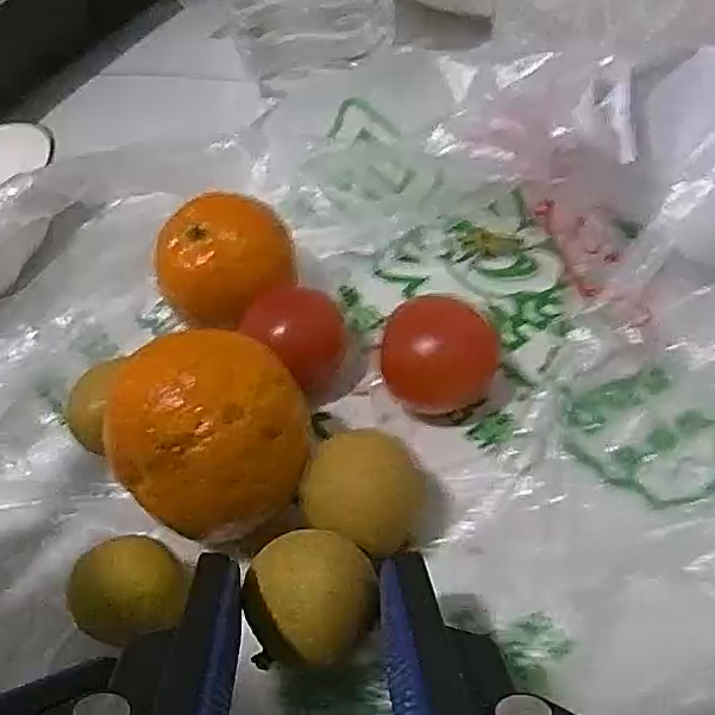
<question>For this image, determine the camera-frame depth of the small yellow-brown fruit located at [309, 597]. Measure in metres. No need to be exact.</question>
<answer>0.12 m</answer>
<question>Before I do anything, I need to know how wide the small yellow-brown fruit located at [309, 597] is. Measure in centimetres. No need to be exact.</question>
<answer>2 cm</answer>
